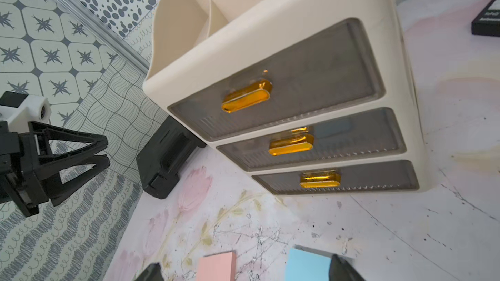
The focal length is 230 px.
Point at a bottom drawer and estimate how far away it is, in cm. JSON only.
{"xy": [391, 175], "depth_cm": 23.9}
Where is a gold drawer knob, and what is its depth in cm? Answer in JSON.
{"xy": [255, 93], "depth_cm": 18.0}
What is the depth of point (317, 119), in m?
0.20
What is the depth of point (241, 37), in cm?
15.0
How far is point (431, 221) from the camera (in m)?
0.24
